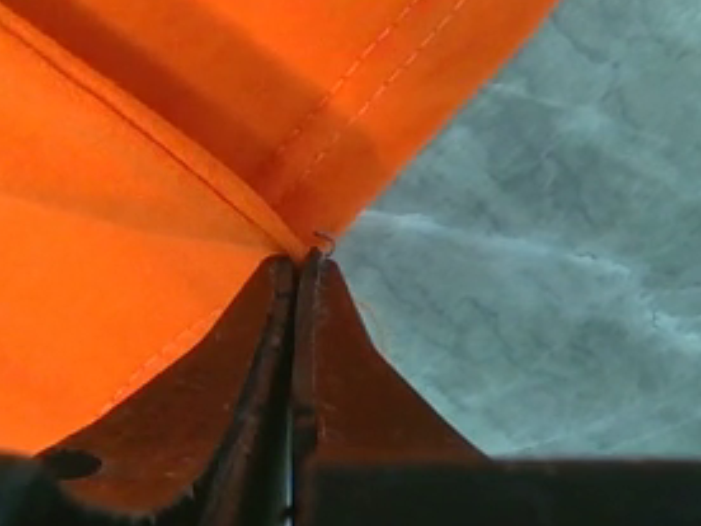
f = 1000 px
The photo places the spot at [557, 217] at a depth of 18.4 centimeters.
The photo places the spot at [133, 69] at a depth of 15.4 centimeters.
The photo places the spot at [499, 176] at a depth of 17.7 centimeters.
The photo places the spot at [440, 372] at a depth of 20.3 centimeters.
